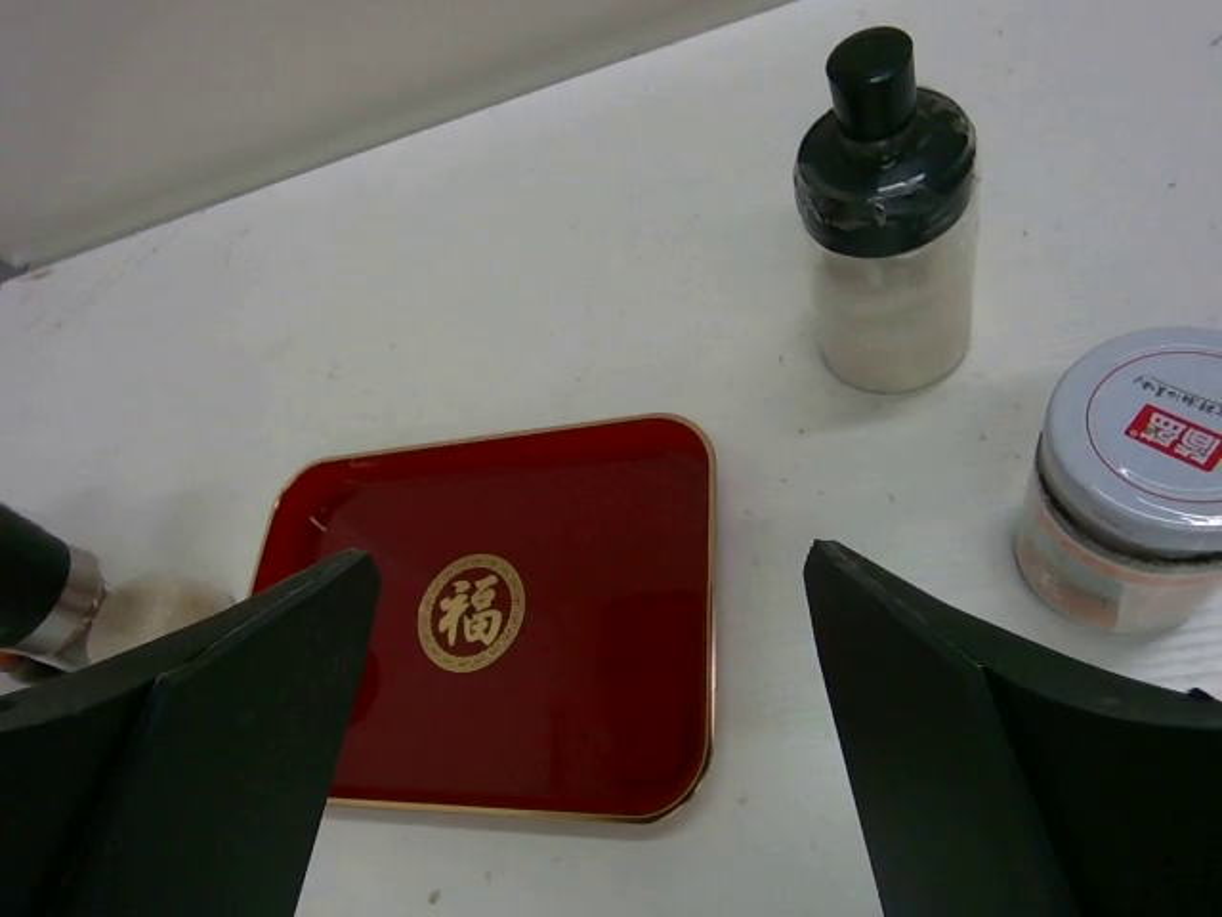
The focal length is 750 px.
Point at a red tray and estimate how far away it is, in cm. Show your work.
Location: (541, 667)
Opposite edges: (484, 440), (484, 810)
Size in pixels = 810 − 440 = 370 px
Physical size ≈ 16.8 cm
Distance from the camera = focal length × physical size / size in pixels = 750 × 16.8 / 370 = 34.1 cm
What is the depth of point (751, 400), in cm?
34.8
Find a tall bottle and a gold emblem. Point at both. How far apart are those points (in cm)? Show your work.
Tall bottle: pixel (884, 172), depth ≈ 23.5 cm
Gold emblem: pixel (472, 606), depth ≈ 34.6 cm
Difference across the image ≈ 21.8 cm
Depth difference = 34.6 − 23.5 = 11.1 cm
Straight-line distance = √(difference across the image² + depth difference²) = √(21.8² + 11.1²) = 24.5 cm
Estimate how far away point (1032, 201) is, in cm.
34.4
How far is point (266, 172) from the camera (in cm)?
62.7
